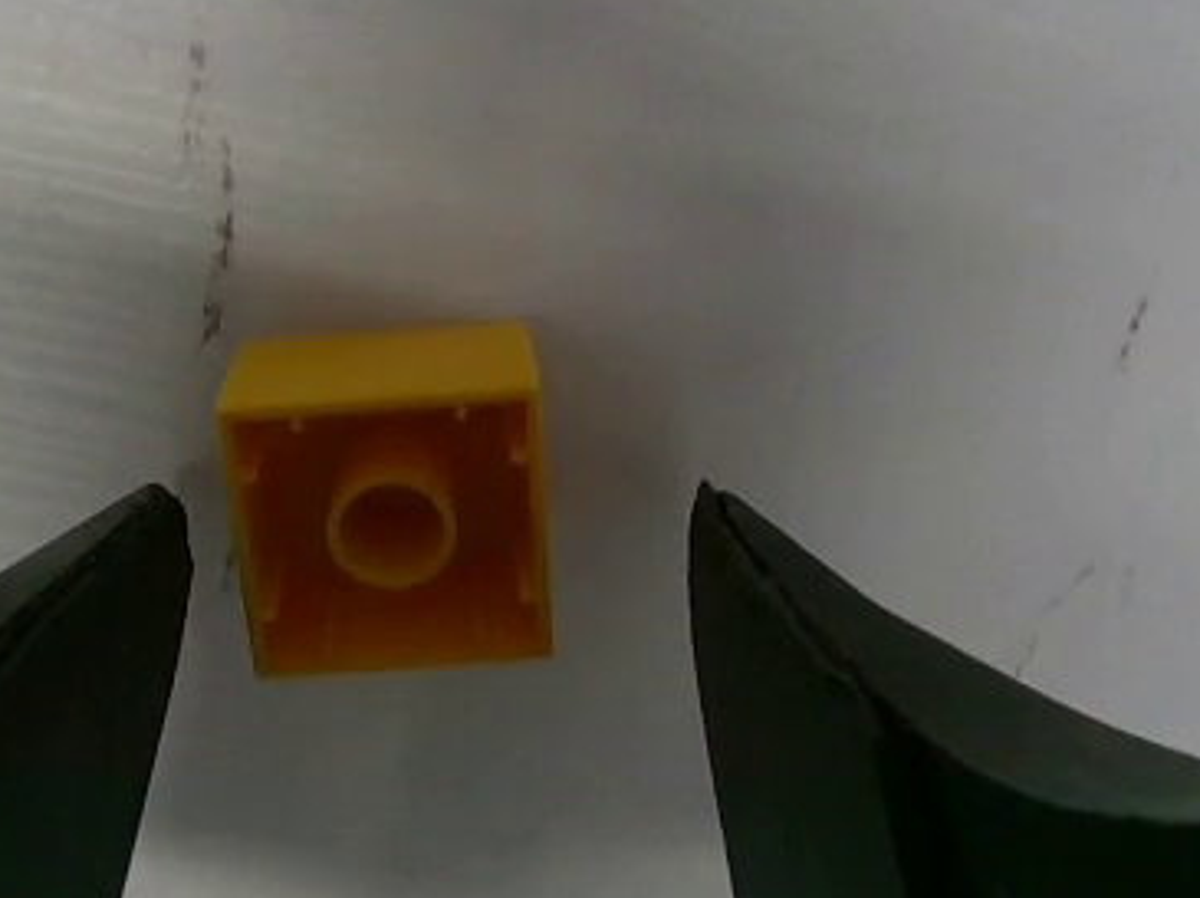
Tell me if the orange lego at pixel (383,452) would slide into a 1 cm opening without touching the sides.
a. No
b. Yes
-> a. No
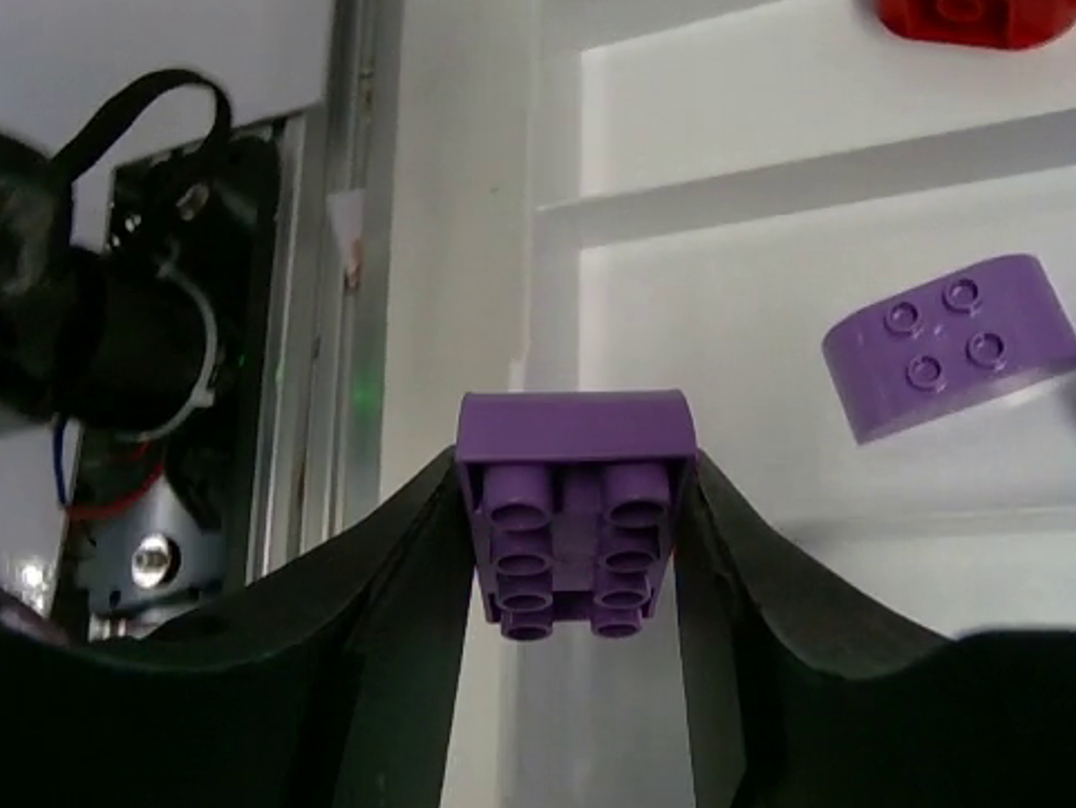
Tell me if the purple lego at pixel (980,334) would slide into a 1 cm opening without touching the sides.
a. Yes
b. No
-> b. No
